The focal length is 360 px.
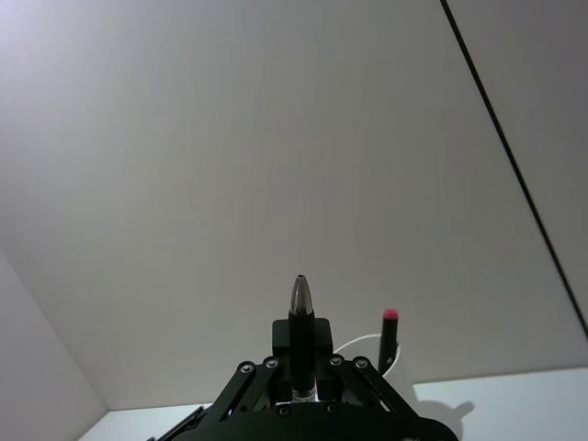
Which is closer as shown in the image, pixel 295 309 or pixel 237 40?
pixel 295 309

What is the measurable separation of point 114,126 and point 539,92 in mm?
503

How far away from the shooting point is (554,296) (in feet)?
1.132

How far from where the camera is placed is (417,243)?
15.33 inches

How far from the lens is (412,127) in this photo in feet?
1.152

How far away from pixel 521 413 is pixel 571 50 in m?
0.326

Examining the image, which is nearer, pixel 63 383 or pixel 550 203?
pixel 550 203

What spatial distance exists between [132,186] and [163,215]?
0.062 meters

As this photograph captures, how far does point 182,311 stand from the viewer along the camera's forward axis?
1.986ft

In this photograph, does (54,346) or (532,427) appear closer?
(532,427)

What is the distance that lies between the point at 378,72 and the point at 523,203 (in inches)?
7.19

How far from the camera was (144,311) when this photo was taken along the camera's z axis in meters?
0.638

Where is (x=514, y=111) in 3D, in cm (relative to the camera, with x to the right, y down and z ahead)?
(19.1, -9.4, 30.8)

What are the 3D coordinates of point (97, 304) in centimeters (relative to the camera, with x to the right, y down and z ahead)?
(-37.3, 16.0, 68.7)

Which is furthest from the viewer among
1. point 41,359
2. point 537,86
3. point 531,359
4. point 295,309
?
point 41,359

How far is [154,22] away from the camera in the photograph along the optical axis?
1.394ft

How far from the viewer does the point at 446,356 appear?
0.421m

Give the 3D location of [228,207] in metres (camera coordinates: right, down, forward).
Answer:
(-0.088, -0.019, 0.492)

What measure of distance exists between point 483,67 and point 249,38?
235mm

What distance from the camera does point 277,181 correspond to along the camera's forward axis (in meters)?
0.444

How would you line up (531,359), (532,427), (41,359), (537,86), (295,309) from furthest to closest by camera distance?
(41,359) > (531,359) > (532,427) > (537,86) > (295,309)

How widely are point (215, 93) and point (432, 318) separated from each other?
36.5 cm

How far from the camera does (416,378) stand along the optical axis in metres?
0.454
